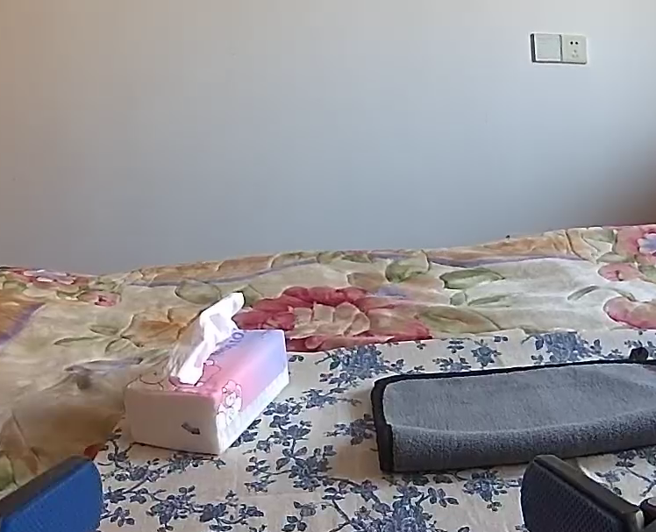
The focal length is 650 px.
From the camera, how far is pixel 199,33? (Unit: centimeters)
167.3
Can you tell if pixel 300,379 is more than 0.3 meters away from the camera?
yes
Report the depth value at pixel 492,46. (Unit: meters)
1.687
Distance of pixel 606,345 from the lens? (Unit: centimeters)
65.4
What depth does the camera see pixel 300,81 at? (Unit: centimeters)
171.1
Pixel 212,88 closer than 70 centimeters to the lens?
no
